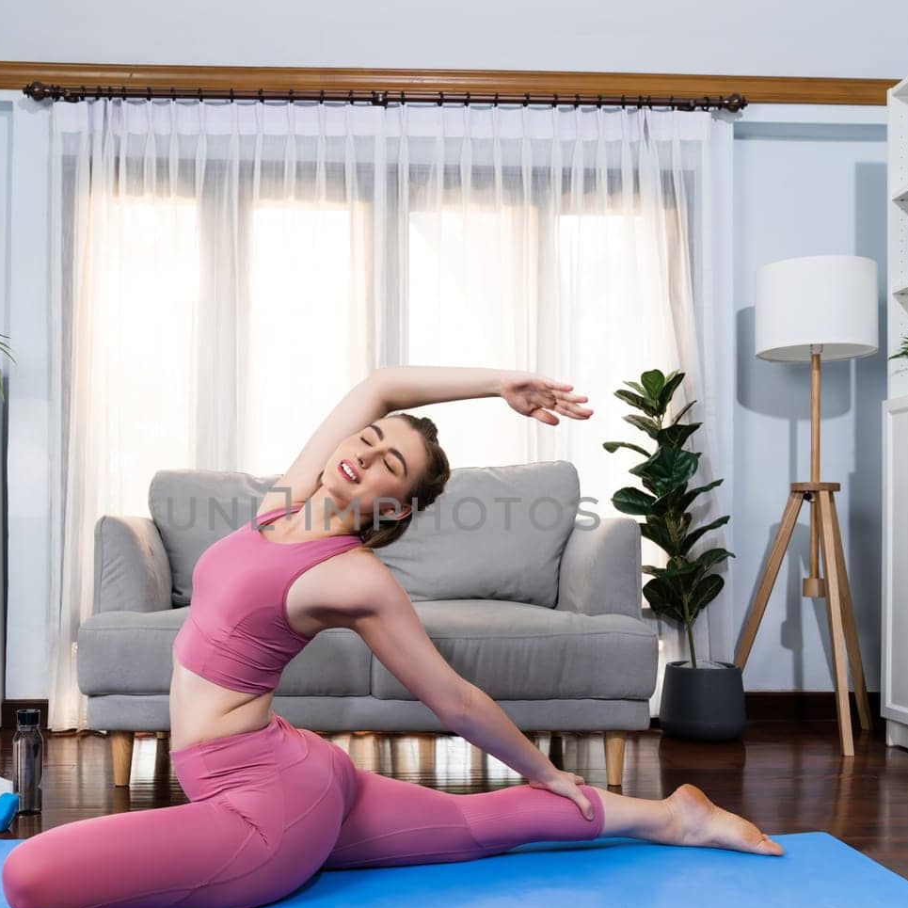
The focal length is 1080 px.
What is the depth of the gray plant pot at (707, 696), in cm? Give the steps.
Edge pixels: (659, 704), (745, 704)
Actual size ≈ 28.5 cm
Apparent size = 745 − 659 = 86 px
Depth = focal length × actual size / apparent size = 1080 × 28.5 / 86 = 357.9 cm
